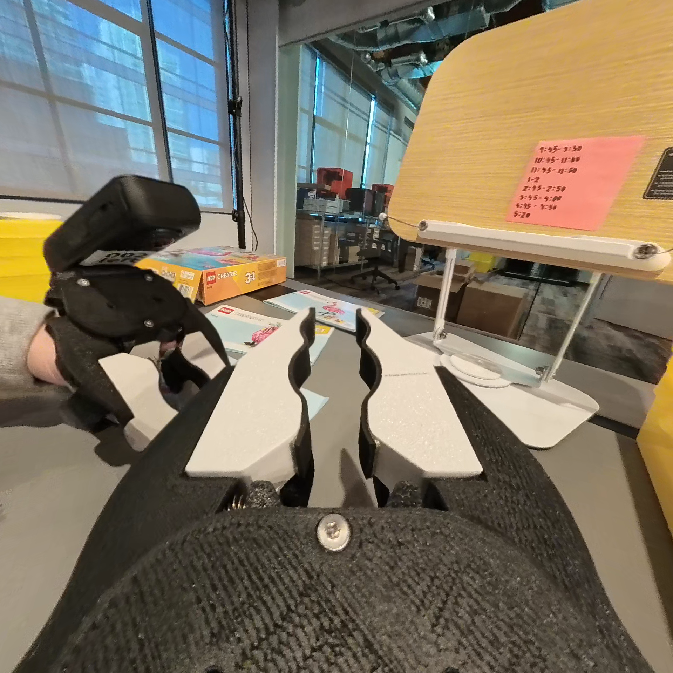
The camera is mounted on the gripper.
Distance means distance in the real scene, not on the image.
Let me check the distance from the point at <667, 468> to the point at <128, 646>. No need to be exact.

32 centimeters

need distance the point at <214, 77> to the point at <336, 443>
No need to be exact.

402 centimeters

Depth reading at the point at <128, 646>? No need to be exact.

4 centimeters

